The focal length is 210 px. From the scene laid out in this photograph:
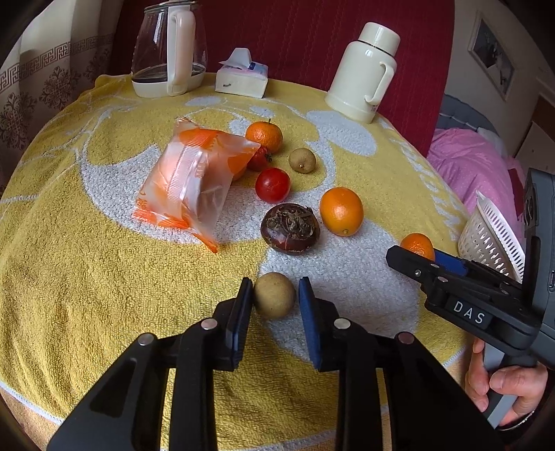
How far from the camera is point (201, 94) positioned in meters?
0.306

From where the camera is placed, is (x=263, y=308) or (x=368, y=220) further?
(x=368, y=220)

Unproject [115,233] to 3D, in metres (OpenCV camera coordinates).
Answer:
(-0.118, 0.004, 0.126)

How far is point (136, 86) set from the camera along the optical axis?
0.262m

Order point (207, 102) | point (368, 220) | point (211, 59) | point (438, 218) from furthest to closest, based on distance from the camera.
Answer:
point (211, 59) → point (207, 102) → point (438, 218) → point (368, 220)

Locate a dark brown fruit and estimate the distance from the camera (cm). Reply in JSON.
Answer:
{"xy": [290, 228], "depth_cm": 14.2}

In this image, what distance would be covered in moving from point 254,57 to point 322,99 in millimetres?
477

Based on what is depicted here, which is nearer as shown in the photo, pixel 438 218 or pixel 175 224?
pixel 175 224

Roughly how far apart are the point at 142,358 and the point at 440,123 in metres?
1.824

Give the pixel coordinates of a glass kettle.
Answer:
(170, 52)

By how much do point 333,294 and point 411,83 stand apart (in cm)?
123.8

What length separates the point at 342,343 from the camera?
2.75 inches

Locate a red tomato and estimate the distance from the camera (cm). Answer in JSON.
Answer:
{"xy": [273, 185], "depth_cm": 16.8}

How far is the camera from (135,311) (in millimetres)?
101

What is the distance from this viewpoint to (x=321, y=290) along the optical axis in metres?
0.143

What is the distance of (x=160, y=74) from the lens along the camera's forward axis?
10.20 inches

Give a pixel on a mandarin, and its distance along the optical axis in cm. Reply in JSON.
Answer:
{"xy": [264, 136], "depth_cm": 20.4}

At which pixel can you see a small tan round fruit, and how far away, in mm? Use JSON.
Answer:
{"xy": [275, 300], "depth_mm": 112}

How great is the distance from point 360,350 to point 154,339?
0.253ft

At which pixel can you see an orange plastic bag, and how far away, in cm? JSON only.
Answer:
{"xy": [194, 177], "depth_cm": 11.8}

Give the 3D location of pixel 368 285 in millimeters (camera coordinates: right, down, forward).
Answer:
(74, 44, 153)

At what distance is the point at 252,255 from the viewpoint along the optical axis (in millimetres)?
148

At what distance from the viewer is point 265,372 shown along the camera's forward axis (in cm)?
9.8
